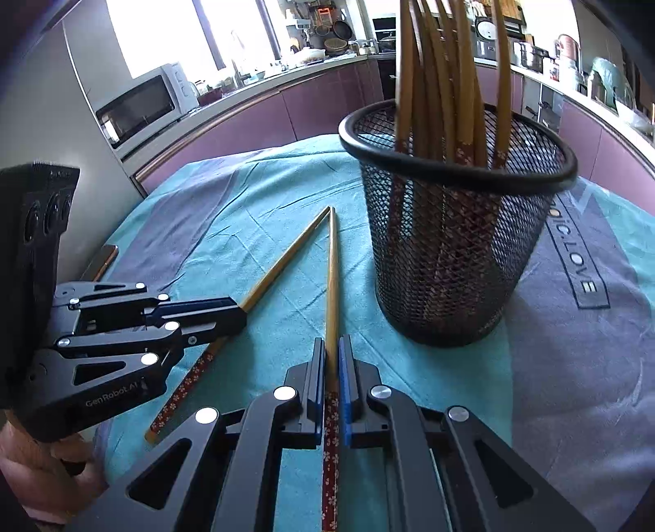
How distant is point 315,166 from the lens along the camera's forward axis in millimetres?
243

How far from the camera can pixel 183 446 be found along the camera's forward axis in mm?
52

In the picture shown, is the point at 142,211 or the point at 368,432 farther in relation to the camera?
the point at 142,211

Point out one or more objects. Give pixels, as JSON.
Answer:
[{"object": "microwave", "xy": [139, 107]}]

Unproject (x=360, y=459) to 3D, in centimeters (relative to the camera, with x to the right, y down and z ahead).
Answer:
(1.4, 7.9, 9.2)

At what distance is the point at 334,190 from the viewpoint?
21.8 centimetres

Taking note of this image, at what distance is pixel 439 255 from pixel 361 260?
3.44 inches

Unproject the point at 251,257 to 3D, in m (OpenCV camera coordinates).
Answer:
(-0.060, -0.020, 0.188)

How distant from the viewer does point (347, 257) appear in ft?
0.55

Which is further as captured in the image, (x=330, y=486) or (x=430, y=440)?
(x=330, y=486)

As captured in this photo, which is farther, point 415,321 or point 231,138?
point 231,138

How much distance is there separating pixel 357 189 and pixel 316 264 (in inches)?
3.51

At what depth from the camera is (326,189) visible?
0.22 meters

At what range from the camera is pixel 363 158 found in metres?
0.07

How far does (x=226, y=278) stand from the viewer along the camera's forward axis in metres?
0.18

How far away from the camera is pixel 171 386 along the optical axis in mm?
133

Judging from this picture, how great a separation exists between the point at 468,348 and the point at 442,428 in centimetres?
6.2

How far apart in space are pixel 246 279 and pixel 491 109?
184 mm
